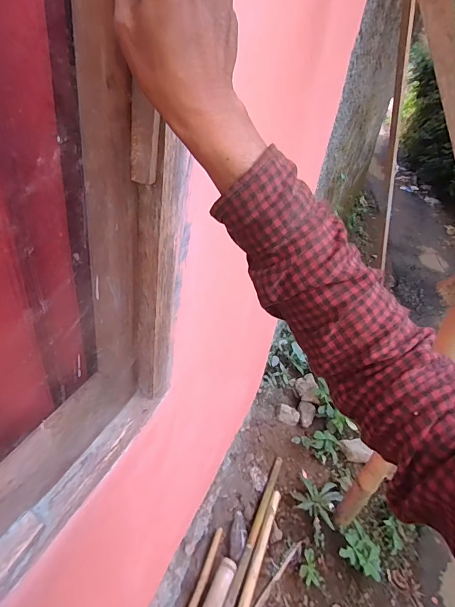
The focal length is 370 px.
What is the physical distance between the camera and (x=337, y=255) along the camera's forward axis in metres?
0.253

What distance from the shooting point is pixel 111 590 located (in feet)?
3.327

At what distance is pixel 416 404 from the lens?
24.1 centimetres

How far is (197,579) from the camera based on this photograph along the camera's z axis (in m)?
1.257

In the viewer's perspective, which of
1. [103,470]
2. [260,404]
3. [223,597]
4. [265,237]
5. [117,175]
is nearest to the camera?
[265,237]

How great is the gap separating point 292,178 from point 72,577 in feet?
3.543

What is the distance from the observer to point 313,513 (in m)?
1.380

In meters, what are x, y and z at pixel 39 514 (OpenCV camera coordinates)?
(-0.199, 0.218, 0.417)

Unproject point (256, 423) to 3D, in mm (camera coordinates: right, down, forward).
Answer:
(118, 486, 1622)

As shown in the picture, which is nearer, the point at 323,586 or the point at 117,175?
the point at 117,175

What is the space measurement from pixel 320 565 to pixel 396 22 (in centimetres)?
216.1

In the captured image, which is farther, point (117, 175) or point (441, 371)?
point (117, 175)

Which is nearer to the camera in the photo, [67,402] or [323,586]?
[67,402]

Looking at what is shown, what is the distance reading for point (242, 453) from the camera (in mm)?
1524

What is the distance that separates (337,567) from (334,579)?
3.6 cm

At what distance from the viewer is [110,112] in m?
0.316

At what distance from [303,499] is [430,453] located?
1.332 meters

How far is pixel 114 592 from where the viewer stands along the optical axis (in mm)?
1018

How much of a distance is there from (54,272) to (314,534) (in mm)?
1354

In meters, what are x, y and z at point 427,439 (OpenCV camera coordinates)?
(0.118, 0.078, 0.232)

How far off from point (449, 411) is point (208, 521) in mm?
1297

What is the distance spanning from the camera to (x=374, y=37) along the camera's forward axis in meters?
1.259

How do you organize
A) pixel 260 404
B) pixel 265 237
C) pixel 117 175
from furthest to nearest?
pixel 260 404, pixel 117 175, pixel 265 237
